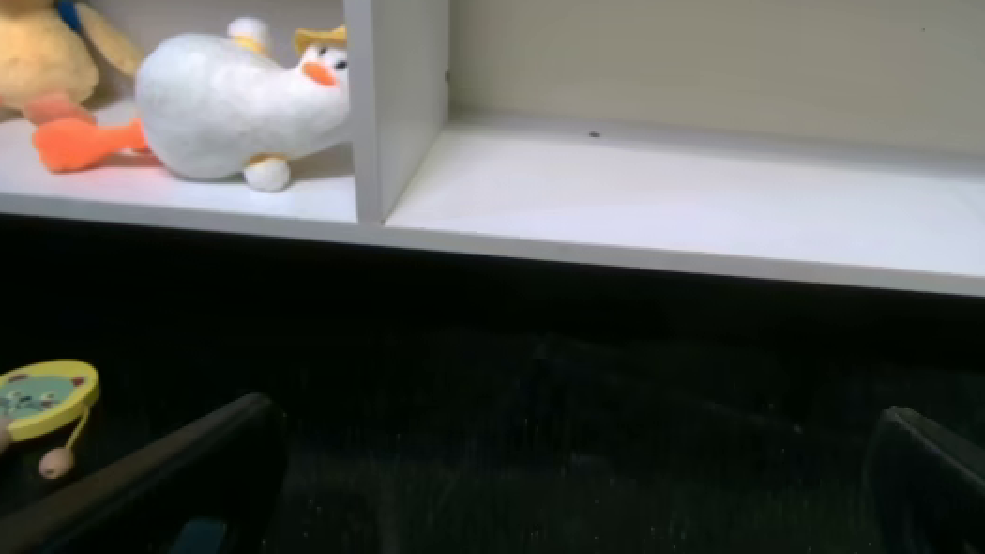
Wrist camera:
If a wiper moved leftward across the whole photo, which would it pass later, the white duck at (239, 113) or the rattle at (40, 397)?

The rattle.

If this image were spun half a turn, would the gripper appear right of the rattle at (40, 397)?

No.

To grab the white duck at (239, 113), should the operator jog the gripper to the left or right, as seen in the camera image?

Left.

